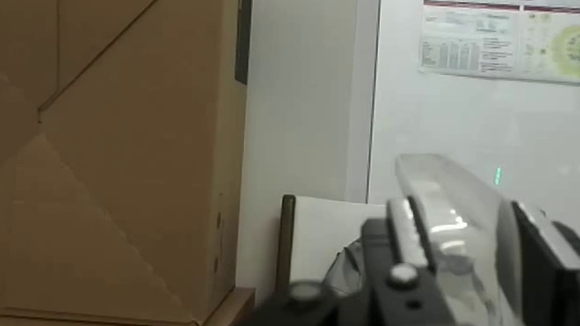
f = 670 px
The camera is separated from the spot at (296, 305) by 12 centimetres.
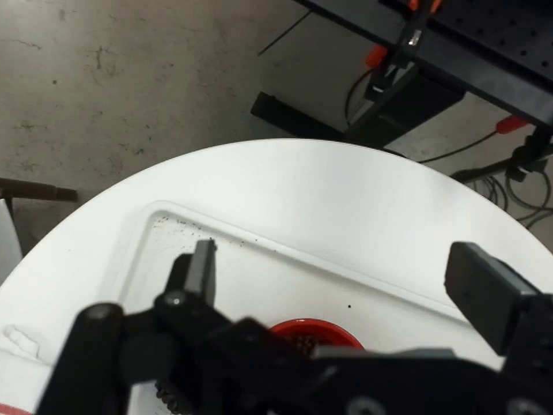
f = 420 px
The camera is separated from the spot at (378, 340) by 55 centimetres.
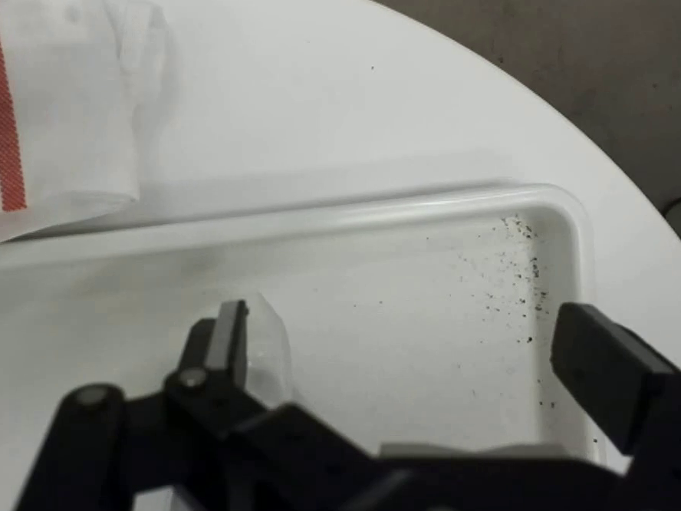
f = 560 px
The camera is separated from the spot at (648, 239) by 37 centimetres.
